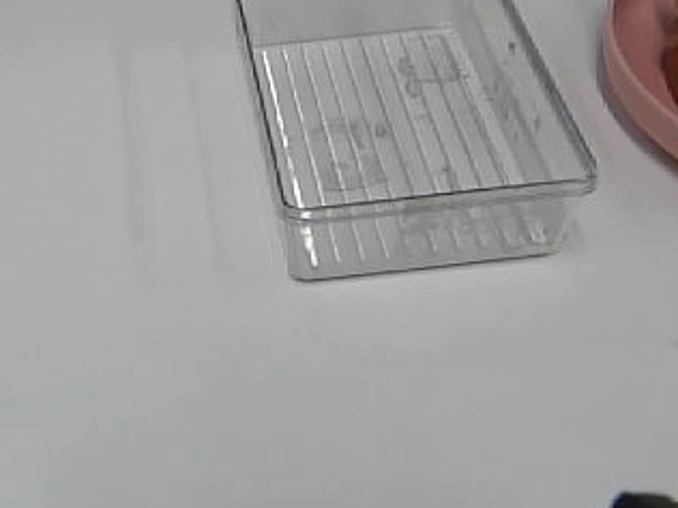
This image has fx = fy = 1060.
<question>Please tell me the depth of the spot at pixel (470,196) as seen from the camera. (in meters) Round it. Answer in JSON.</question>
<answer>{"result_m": 0.45}</answer>
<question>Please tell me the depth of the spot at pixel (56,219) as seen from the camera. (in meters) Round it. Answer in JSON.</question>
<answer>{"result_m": 0.49}</answer>
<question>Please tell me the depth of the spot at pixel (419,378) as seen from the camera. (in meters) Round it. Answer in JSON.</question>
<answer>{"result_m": 0.44}</answer>
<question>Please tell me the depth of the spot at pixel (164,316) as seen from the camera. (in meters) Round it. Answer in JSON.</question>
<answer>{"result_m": 0.45}</answer>
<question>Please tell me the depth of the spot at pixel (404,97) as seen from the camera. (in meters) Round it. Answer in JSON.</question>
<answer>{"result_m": 0.56}</answer>
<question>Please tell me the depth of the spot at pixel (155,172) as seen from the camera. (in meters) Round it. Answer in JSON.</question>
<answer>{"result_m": 0.52}</answer>
